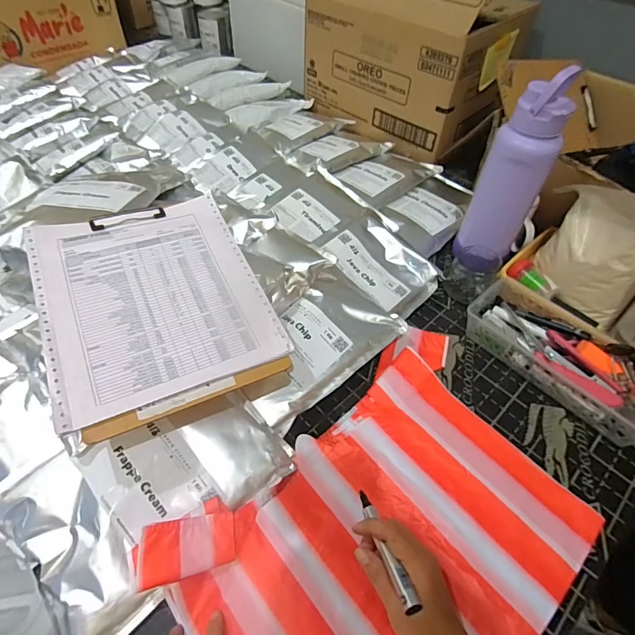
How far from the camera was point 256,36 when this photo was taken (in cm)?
130.3

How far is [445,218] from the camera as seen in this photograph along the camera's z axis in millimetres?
801

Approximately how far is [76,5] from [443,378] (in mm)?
1495

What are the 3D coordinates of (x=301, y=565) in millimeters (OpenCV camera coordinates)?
(-19, 267, 452)

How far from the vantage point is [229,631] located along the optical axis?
0.417 m

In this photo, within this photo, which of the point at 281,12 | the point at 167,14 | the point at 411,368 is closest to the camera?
the point at 411,368

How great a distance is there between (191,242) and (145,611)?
16.48 inches

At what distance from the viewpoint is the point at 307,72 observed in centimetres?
108.4

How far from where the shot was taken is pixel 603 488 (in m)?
0.528

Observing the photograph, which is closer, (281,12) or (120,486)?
(120,486)

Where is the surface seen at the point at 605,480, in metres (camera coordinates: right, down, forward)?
(0.359, 0.203, 0.534)

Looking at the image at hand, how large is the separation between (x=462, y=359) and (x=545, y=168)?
0.316 metres

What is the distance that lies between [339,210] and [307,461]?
0.451 meters

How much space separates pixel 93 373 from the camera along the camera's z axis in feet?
1.350

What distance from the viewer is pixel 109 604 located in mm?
405

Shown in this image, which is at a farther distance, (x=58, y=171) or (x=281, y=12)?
(x=281, y=12)

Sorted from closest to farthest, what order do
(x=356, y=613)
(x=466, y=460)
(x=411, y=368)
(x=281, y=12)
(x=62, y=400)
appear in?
(x=62, y=400) → (x=356, y=613) → (x=466, y=460) → (x=411, y=368) → (x=281, y=12)

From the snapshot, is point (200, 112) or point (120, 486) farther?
point (200, 112)

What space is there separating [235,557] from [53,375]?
270mm

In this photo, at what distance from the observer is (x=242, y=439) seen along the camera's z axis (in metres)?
0.499

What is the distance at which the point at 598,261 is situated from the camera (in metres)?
0.626

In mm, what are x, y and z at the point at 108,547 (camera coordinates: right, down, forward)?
(-216, 236, 423)

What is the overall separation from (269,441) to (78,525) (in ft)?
0.705
